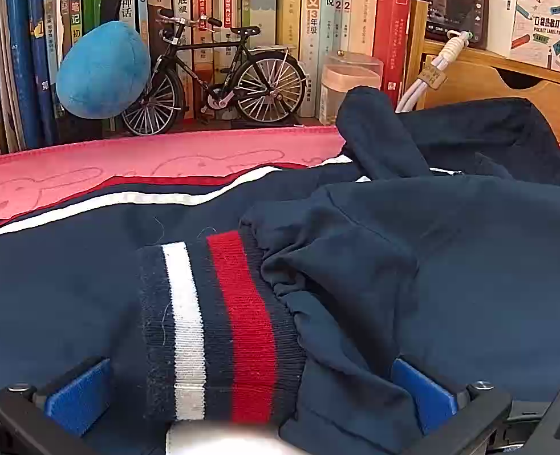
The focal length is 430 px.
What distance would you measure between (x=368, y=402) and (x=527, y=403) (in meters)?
0.048

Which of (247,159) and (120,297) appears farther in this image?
(247,159)

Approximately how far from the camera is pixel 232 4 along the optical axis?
33.0cm

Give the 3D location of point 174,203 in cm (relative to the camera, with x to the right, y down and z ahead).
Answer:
(-5.6, -1.3, 22.2)

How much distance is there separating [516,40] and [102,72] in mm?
370

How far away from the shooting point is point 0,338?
0.143m

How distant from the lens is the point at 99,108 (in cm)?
28.6

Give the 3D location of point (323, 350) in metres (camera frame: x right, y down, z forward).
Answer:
(0.013, 0.035, 0.120)

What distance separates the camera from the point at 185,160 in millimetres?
300

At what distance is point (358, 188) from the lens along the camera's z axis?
186 mm

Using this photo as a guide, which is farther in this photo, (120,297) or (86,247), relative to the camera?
(86,247)

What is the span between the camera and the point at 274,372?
0.120 metres

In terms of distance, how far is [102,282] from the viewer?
6.83 inches

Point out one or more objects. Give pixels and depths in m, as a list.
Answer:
- pink mat (28, 182): 0.268 m
- striped cuff (216, 330): 0.121 m
- blue plush (102, 68): 0.270 m
- model bicycle (222, 74): 0.350 m
- navy jacket (513, 279): 0.190 m

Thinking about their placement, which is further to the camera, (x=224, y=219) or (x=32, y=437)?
(x=224, y=219)

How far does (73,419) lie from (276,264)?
0.083m

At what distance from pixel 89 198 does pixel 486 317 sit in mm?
210

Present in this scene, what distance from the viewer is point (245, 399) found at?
12.0cm
